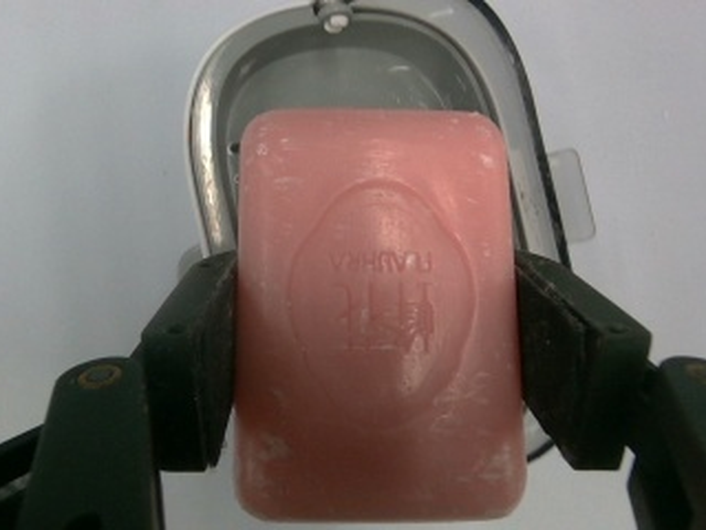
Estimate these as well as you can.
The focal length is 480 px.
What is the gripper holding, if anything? A pink bar of soap
the depth at the pink soap bar at column 376, row 316, in centimeters? Digits only. 7.6
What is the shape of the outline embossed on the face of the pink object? The embossed outline is an oval.
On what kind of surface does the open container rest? A plain, whitish surface
How far apart, point to point, are the point at column 674, row 193 and the pink soap bar at column 376, row 316, in centimeters? Digits only. 14.8
The point at column 643, row 133 vs the point at column 193, row 429: how much deeper into the scene is the first, in centimeters? Digits only. 10.5
